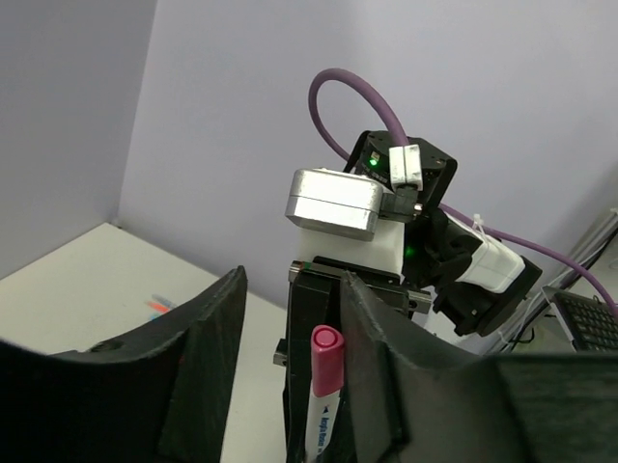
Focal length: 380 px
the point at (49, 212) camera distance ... 753mm.
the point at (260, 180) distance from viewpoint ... 881mm.
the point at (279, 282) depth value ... 982mm.
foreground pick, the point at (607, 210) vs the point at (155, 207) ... The point at (607, 210).
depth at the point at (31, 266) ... 758mm.
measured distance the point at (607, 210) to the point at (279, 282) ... 737mm.
